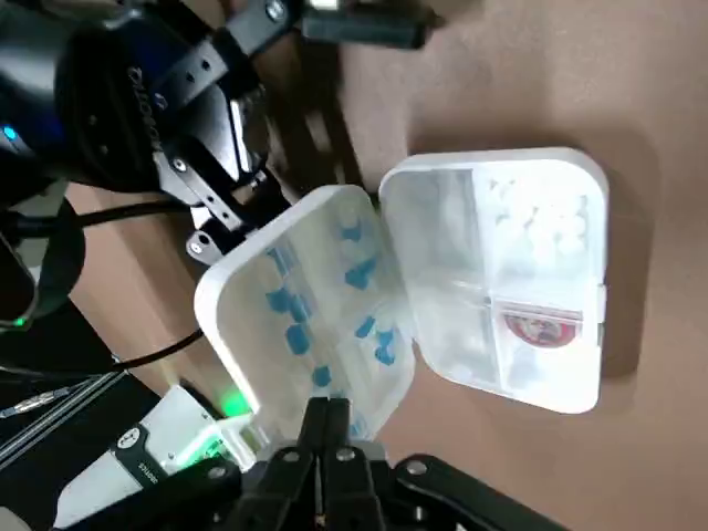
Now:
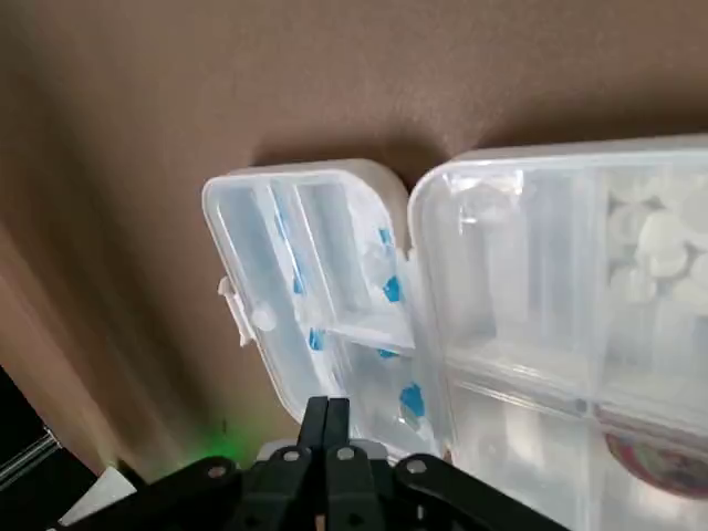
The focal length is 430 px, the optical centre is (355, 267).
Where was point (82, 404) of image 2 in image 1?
[151, 333]
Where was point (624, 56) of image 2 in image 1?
[502, 102]
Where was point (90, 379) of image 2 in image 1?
[160, 311]
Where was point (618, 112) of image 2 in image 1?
[503, 131]
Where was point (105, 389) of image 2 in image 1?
[174, 319]
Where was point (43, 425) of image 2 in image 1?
[112, 354]
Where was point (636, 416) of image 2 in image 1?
[519, 302]
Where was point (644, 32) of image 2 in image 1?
[510, 91]
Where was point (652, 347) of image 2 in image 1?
[522, 262]
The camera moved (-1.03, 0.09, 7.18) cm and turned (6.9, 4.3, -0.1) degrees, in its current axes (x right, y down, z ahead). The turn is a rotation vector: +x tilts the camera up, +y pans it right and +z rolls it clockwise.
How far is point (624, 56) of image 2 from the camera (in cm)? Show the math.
Same point in image 1: (502, 102)
Lens distortion: small
With the camera's turn undone = (502, 102) rotated by (-6.9, -4.3, 0.1) degrees = (462, 162)
Shift in x = 462 − 624 = -162 px
Pixels from centre = 462 − 355 = 107 px
Depth = (focal length × move right − pixels from centre × move ahead) / shift = (430 × (-1.03) − 107 × 7.18) / (-162) = (-442.9 − 768.26) / (-162) = -1211.16 / (-162) = 7.5 cm
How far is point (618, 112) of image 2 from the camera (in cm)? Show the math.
Same point in image 1: (503, 131)
Lens distortion: small
With the camera's turn undone = (503, 131) rotated by (-6.9, -4.3, 0.1) degrees = (464, 189)
Shift in x = 464 − 618 = -154 px
Pixels from centre = 464 − 355 = 109 px
Depth = (focal length × move right − pixels from centre × move ahead) / shift = (430 × (-1.03) − 109 × 7.18) / (-154) = (-442.9 − 782.62) / (-154) = -1225.52 / (-154) = 8.0 cm
